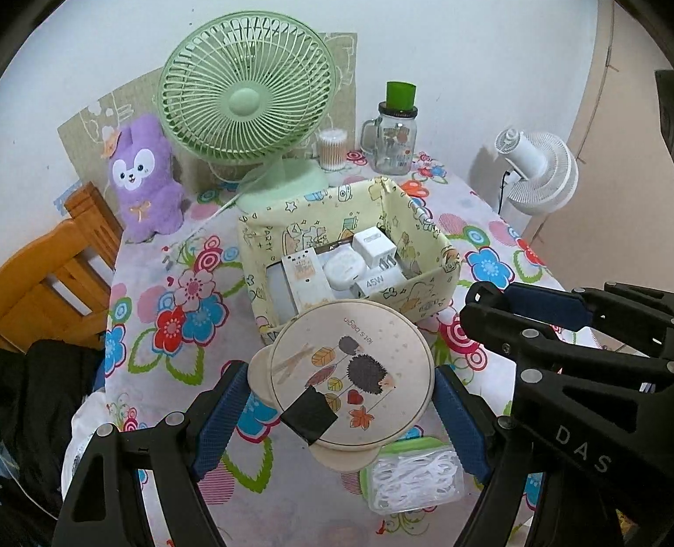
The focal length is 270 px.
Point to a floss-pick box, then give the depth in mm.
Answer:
[413, 474], 182 mm

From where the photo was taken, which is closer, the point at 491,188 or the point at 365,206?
the point at 365,206

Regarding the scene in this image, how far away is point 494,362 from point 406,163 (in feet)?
1.267

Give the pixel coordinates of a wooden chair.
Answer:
[43, 288]

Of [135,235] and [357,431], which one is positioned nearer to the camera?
[357,431]

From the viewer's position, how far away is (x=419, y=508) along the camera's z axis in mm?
167

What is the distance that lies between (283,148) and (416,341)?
32.1cm

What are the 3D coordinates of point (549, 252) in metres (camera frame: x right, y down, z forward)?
(1.131, -0.138, 1.104)

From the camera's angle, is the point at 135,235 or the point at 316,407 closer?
the point at 316,407

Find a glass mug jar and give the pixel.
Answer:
[395,138]

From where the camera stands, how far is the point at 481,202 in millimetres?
463

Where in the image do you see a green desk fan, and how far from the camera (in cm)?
[244, 96], 23.3 cm

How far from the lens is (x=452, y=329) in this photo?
11.84 inches

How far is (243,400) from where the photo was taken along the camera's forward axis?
100 millimetres

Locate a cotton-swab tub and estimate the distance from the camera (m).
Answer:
(332, 148), 0.482 m

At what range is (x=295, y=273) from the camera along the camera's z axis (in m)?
0.320

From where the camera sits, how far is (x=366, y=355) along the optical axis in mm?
113

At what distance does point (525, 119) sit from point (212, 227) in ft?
3.435

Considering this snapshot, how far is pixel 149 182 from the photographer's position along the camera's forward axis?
0.350 meters

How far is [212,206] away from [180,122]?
23.3 cm

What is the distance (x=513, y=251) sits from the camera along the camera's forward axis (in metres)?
0.382

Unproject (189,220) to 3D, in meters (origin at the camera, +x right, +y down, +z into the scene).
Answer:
(-0.275, -0.103, 0.443)

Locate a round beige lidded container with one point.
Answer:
(351, 372)
